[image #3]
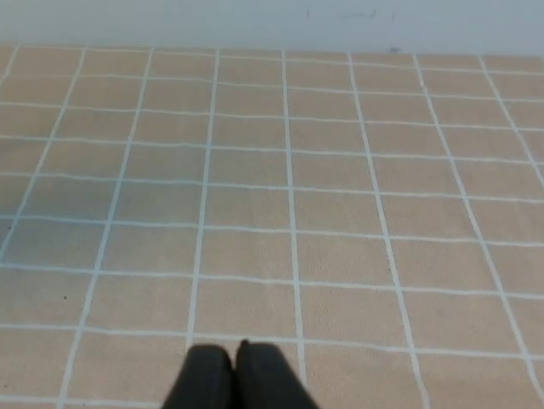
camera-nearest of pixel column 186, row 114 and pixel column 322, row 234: pixel column 322, row 234
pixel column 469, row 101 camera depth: 21.8 inches
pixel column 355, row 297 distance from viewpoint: 15.1 inches
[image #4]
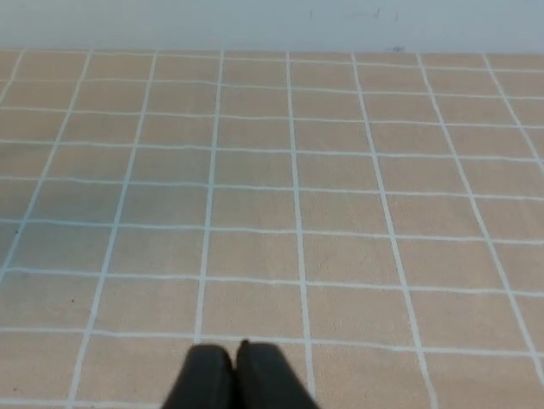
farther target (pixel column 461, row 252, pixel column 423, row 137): pixel column 423, row 137
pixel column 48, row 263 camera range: 15.3 inches
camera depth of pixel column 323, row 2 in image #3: 22.9 inches
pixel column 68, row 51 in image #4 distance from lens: 23.0 inches
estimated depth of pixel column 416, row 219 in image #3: 17.2 inches
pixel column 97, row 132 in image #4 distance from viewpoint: 19.4 inches
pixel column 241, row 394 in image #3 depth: 3.8 inches
